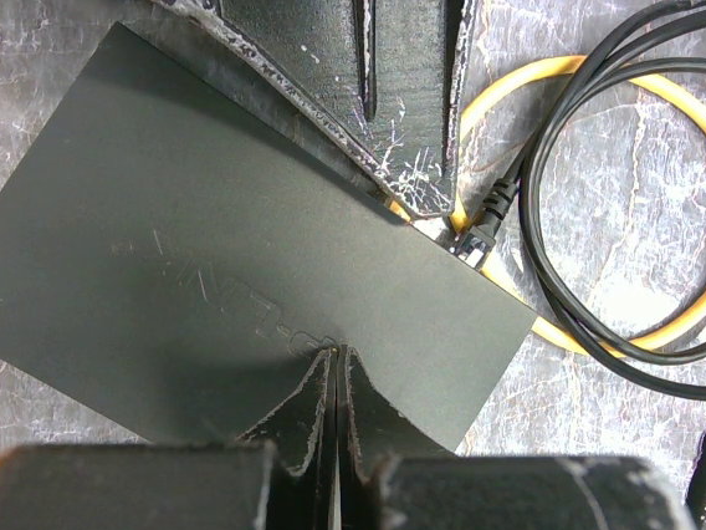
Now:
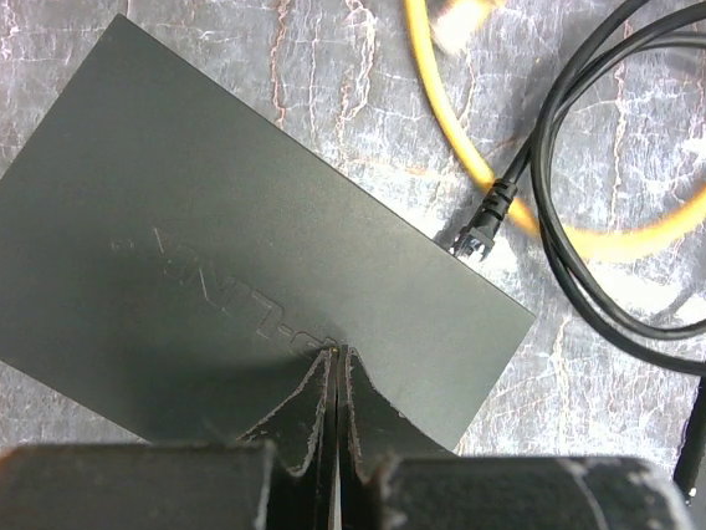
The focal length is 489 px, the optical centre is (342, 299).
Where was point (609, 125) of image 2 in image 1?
[628, 128]
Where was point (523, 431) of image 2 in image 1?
[533, 435]
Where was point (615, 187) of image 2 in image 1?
[633, 191]
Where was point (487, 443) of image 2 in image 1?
[496, 446]
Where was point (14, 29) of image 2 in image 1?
[44, 22]
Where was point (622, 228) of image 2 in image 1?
[639, 233]
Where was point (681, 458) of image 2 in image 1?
[697, 471]
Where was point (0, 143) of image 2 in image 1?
[26, 131]
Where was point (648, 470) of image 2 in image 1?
on the gripper
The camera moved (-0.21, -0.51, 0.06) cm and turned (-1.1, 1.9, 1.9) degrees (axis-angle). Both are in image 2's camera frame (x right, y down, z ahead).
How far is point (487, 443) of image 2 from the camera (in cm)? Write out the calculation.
Same point in image 1: (496, 446)
Lens distortion: small
Without the rotation = (496, 446) rotated by (1.1, -1.9, -1.9) degrees = (482, 430)
Shift in y = 430 - 443 = -13 px
Pixels from centre = 430 - 299 = 131 px
Depth = (focal length * move down - pixels from centre * move ahead) / shift = (489 * (-0.51) - 131 * 0.06) / (-13) = (-249.39 - 7.86) / (-13) = -257.25 / (-13) = 19.8 cm
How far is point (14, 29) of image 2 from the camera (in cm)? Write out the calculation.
Same point in image 1: (44, 22)
Lens distortion: small
Without the rotation = (44, 22) rotated by (1.1, -1.9, -1.9) degrees = (8, 14)
Shift in y = 14 - 29 = -15 px
Pixels from centre = 14 - 299 = -285 px
Depth = (focal length * move down - pixels from centre * move ahead) / shift = (489 * (-0.51) - (-285) * 0.06) / (-15) = (-249.39 - (-17.1)) / (-15) = -232.29 / (-15) = 15.5 cm
